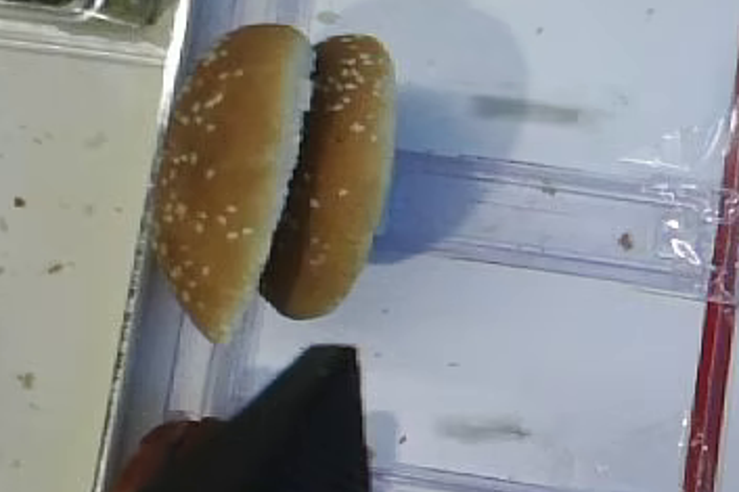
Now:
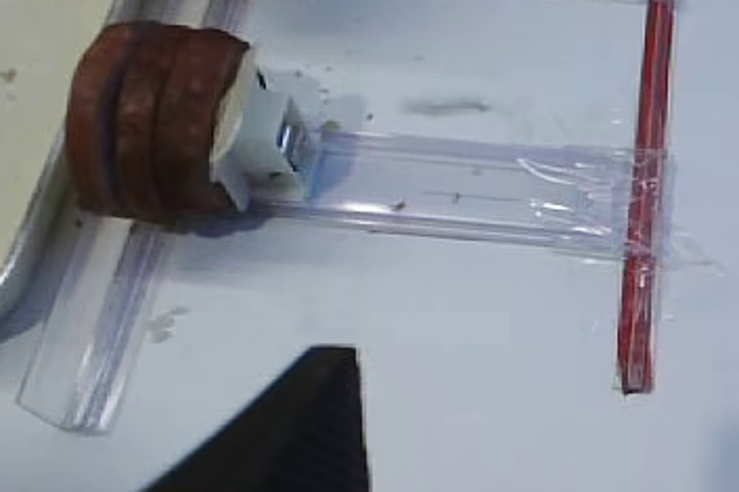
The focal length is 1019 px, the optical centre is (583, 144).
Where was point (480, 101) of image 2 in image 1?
[519, 425]
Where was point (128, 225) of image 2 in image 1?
out of view
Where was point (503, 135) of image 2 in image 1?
[543, 470]
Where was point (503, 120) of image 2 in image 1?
[543, 451]
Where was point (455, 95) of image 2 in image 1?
[491, 416]
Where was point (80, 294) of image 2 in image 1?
out of view
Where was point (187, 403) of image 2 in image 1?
out of view
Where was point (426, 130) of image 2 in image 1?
[461, 461]
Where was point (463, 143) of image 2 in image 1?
[501, 478]
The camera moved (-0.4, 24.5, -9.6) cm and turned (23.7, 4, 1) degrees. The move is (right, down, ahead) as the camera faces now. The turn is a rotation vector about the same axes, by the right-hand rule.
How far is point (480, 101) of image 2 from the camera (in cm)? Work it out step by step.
Same point in image 1: (519, 425)
Lens distortion: small
Without the rotation = (519, 425) rotated by (-23.7, -4, -1) degrees = (432, 980)
Shift in y = 980 - 101 = 879 px
Pixels from centre = 980 - 144 = 836 px
Depth = (focal length * move down - pixels from centre * move ahead) / shift = (1019 * 24.5 - 836 * (-9.6)) / 879 = (24965.5 - (-8025.6)) / 879 = 32991.1 / 879 = 37.5 cm
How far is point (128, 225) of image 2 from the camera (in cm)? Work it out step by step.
Same point in image 1: out of view, so can't triangulate
Depth by eye ~ 35.1 cm
